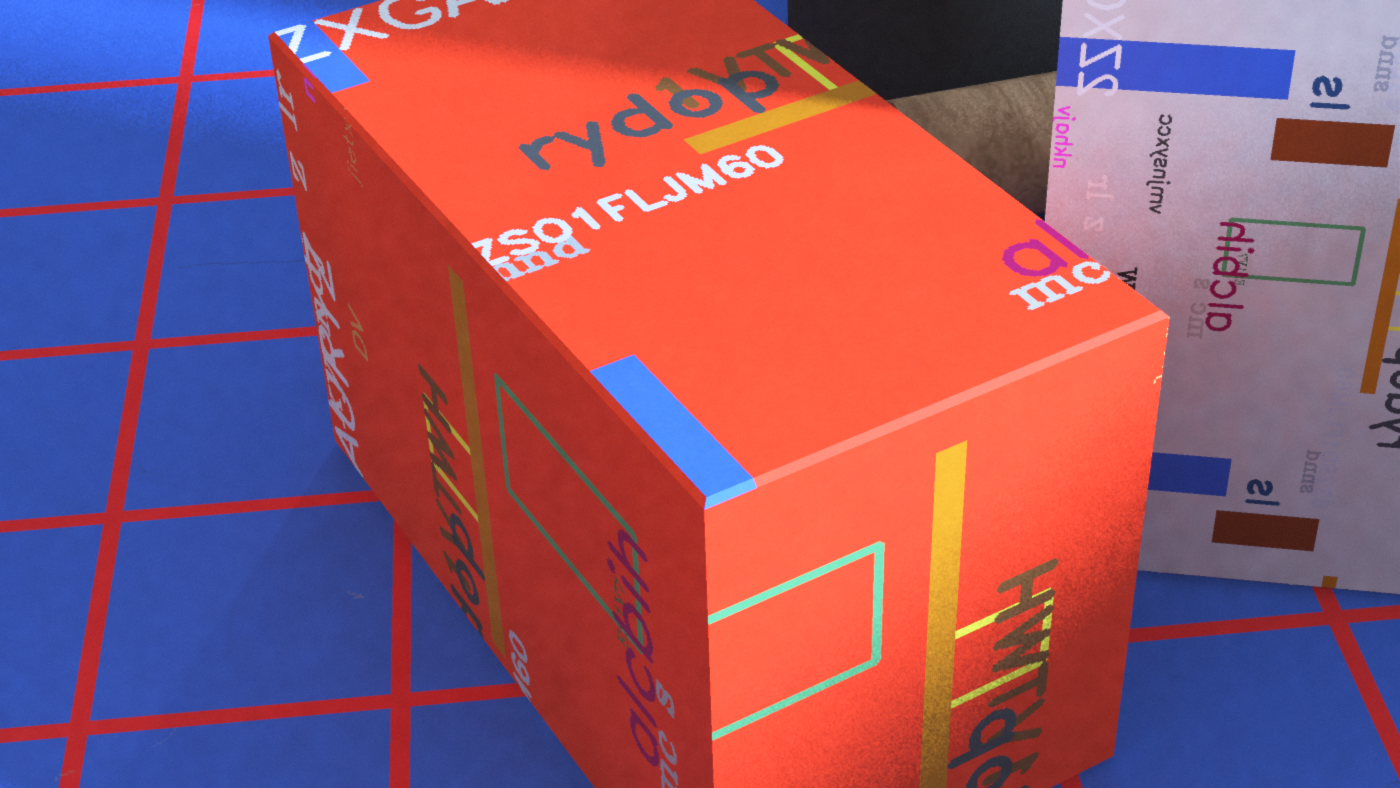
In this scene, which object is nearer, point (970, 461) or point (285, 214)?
point (970, 461)

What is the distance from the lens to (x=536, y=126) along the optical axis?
0.978ft

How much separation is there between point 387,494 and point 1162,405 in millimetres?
120

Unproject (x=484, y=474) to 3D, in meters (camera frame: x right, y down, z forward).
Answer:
(-0.029, 0.011, 0.302)

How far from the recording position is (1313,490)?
0.323m

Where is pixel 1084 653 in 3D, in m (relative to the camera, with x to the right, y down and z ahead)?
(0.050, 0.034, 0.292)

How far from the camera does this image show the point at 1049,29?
425 millimetres

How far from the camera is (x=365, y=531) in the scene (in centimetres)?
35.1

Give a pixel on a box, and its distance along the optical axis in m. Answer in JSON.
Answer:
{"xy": [723, 393], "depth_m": 0.252}

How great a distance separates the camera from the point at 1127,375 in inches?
10.41

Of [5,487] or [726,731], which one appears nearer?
[726,731]

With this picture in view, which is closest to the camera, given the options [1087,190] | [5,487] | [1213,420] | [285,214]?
[1087,190]

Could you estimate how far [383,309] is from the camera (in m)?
0.317

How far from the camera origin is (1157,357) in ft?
0.871

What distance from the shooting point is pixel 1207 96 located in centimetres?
28.7

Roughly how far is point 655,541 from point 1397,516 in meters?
0.126

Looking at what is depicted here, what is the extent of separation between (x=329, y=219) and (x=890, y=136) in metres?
0.085

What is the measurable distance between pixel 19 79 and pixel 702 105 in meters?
0.218
